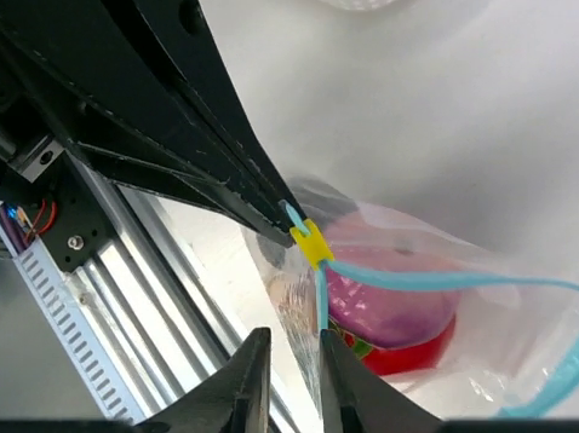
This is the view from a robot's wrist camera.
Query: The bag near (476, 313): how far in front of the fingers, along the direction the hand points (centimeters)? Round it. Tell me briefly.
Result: The approach depth from the fingertips to the bag near (476, 313) is about 12 cm.
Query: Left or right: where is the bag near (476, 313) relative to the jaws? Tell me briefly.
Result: To line up with the bag near (476, 313), the gripper must shift right.
